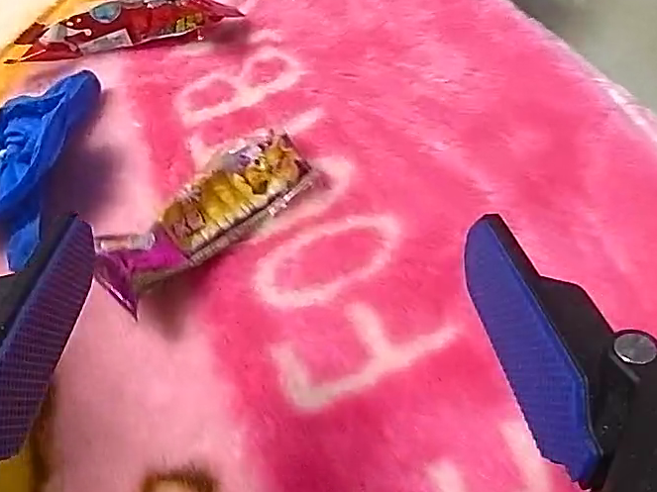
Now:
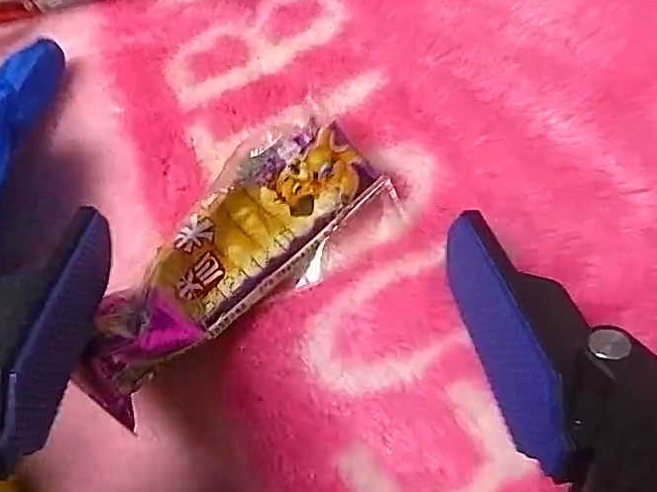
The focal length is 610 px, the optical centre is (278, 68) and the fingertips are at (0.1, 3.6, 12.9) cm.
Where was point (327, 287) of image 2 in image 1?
[273, 240]
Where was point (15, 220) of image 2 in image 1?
[57, 193]
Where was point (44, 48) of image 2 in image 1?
[87, 76]
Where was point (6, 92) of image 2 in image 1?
[65, 100]
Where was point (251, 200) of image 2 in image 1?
[226, 180]
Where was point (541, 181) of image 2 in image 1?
[423, 182]
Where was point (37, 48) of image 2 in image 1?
[82, 76]
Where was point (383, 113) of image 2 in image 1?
[321, 135]
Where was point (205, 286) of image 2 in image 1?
[192, 230]
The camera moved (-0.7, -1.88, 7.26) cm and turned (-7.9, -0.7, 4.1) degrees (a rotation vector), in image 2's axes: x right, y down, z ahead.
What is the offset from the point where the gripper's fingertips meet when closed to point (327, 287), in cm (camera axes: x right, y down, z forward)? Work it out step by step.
Match in image 1: (273, 240)
Lens distortion: small
Without the rotation = (273, 240) rotated by (7.9, 0.7, -4.1) degrees = (289, 152)
Shift in y = 152 - 287 = -135 px
Pixels from centre = 152 - 68 = 84 px
Depth = (focal length * move down - pixels from centre * move ahead) / shift = (610 * (-1.88) - 84 * 7.26) / (-135) = (-1146.8 - 609.84) / (-135) = -1756.64 / (-135) = 13.0 cm
Right of the camera ≈ 1.1 cm
Down from the camera ≈ 4.9 cm
From the fingertips = (right, down, depth) - fingertips = (1.1, 4.9, 13.0) - (0.1, 3.6, 12.9) = (1.0, 1.3, 0.1) cm
Between the fingers? maybe
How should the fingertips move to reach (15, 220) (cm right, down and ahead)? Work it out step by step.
Match in image 1: (57, 193)
Lens distortion: large, but it has little effect on this depth
Without the rotation = (57, 193) rotated by (7.9, 0.7, -4.1) degrees = (76, 122)
Shift in y = 122 - 220 = -98 px
Pixels from centre = 122 - 68 = 54 px
Depth = (focal length * move down - pixels from centre * move ahead) / shift = (610 * (-1.88) - 54 * 7.26) / (-98) = (-1146.8 - 392.04) / (-98) = -1538.84 / (-98) = 15.7 cm
Right of the camera ≈ -7.4 cm
Down from the camera ≈ 4.3 cm
From the fingertips = (right, down, depth) - fingertips = (-7.4, 4.3, 15.7) - (0.1, 3.6, 12.9) = (-7.5, 0.7, 2.8) cm
Between the fingers? no
